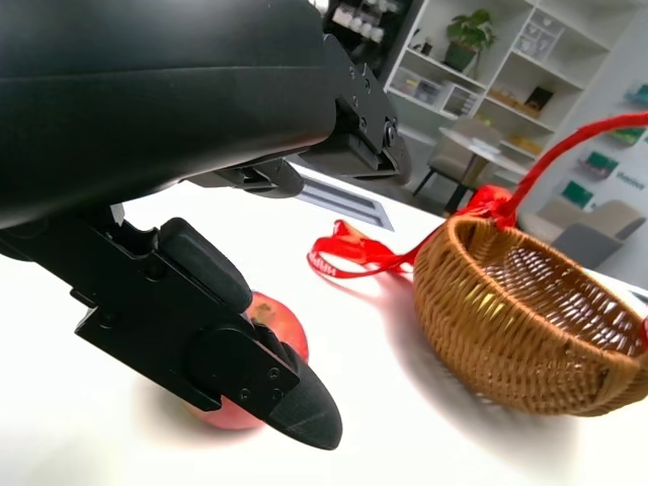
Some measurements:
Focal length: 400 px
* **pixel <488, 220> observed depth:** 34.4 centimeters
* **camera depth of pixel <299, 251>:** 35.7 centimeters
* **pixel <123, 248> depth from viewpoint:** 8.3 centimeters
